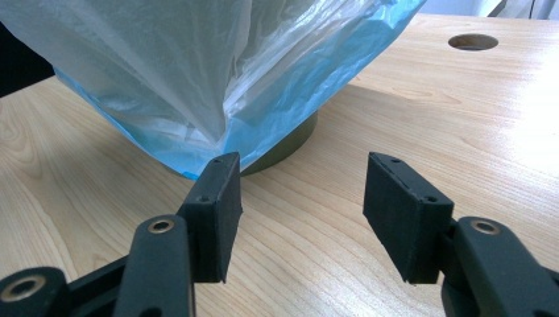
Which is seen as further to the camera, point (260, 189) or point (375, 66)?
point (375, 66)

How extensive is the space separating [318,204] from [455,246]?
12.9 cm

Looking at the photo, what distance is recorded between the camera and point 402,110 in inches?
10.08

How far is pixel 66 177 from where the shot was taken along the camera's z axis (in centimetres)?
26.6

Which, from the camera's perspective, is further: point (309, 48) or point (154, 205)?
point (154, 205)

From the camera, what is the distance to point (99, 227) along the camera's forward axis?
0.212 meters

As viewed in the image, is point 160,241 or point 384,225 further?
point 384,225

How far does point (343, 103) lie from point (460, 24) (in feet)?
0.771

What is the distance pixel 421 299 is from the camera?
0.459 feet

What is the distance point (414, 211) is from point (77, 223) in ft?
0.792

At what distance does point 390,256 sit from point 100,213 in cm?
22.1

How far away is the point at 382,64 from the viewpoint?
32.6cm

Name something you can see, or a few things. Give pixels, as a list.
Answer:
- round bin underneath (290, 141)

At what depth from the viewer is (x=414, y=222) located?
7.3 centimetres

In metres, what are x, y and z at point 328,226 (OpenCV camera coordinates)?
(0.031, 0.043, 0.180)

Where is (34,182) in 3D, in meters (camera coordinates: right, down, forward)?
(-0.231, 0.023, 0.269)

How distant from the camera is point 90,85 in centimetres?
15.2

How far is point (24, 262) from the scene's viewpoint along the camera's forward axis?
0.199 m
